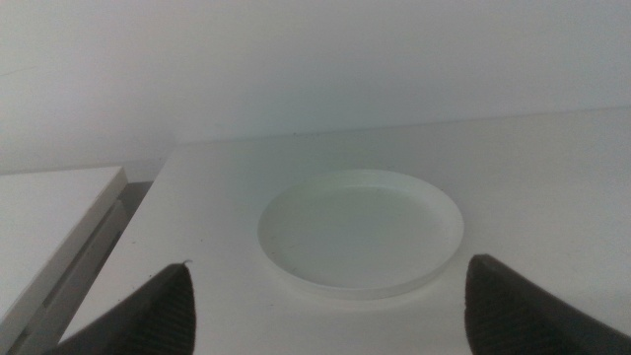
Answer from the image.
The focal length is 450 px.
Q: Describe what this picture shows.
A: A plain, pale round dish sits on a light-coloured surface in front of a pale wall, with the dark, blurry gripper fingers at the bottom edges.
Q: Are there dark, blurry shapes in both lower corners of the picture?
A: Yes, there is a dark, blurry shape on each side at the bottom.
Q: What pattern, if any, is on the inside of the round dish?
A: None, it's plain.
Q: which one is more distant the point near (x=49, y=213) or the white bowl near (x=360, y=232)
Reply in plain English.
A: I think the point near (x=49, y=213).
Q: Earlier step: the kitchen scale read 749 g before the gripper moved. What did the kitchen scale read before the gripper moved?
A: 749 g
